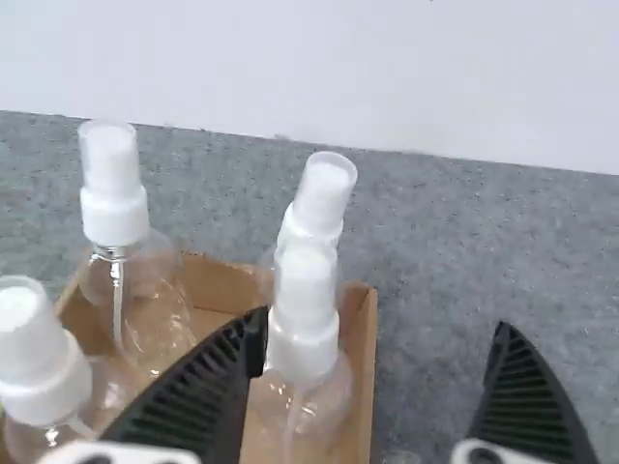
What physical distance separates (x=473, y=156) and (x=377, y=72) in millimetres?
145

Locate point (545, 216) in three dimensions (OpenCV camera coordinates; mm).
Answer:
(209, -15, 405)

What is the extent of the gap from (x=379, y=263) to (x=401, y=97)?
188mm

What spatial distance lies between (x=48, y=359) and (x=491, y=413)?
0.442ft

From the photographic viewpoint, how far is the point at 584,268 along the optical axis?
1.220ft

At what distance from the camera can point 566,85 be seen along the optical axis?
1.379ft

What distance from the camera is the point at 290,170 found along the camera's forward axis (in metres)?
0.441

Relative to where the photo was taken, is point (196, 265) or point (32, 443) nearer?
point (32, 443)

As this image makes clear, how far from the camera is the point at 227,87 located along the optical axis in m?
0.446

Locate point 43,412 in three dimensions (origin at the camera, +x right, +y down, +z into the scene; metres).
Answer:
(-0.094, 0.062, 0.149)

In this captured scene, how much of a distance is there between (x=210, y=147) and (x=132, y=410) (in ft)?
1.306

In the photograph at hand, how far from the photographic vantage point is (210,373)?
0.098 metres

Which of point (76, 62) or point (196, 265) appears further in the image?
point (76, 62)

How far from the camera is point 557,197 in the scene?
1.382 feet

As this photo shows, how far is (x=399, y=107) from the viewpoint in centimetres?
45.4

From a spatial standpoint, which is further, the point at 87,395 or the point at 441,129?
the point at 441,129

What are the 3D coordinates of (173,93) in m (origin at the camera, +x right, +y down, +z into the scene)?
(-0.149, -0.143, 0.449)

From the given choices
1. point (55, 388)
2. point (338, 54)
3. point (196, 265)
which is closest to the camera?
point (55, 388)

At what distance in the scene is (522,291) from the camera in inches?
13.71

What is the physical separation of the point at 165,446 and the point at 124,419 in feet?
0.034

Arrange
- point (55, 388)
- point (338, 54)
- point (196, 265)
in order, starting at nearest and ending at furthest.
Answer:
point (55, 388) → point (196, 265) → point (338, 54)

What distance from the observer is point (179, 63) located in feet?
1.394

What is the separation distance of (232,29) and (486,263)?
30.3cm
